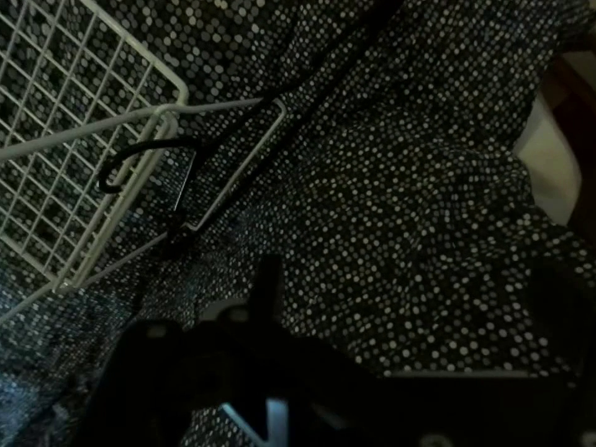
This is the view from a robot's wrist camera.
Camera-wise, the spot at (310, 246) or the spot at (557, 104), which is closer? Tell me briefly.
the spot at (310, 246)
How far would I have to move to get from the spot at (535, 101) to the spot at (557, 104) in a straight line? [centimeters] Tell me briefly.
21.8 cm or so.
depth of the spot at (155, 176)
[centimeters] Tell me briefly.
Depth: 57.4 cm.
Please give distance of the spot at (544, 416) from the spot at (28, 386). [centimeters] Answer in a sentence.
It comes to 85.5 cm.
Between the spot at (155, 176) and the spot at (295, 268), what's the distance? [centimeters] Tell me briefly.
Around 27.5 cm.
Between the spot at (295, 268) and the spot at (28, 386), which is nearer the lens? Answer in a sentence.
The spot at (295, 268) sits closer.
